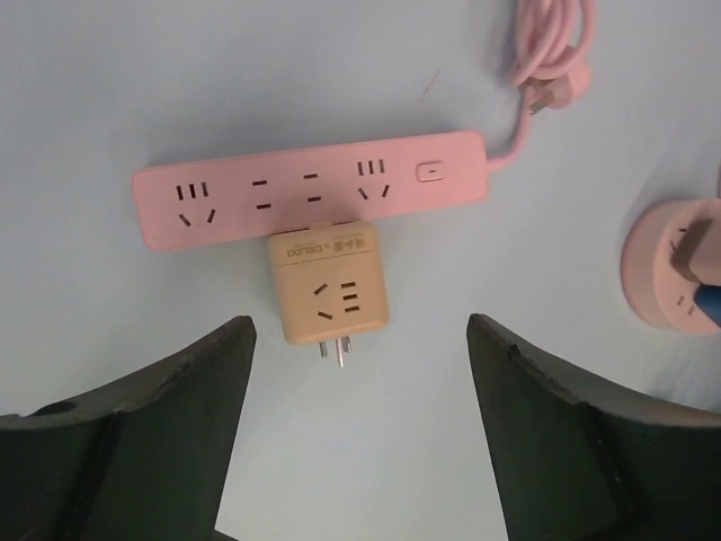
If the photo is trimmed a little at a time from the top, which of the pink power strip or the tan cube adapter gets cut off first?
A. the tan cube adapter
B. the pink power strip
B. the pink power strip
Measuring distance in pixels from the image's bottom edge, which of the pink power strip or the tan cube adapter is closer?
A. the pink power strip
B. the tan cube adapter
B. the tan cube adapter
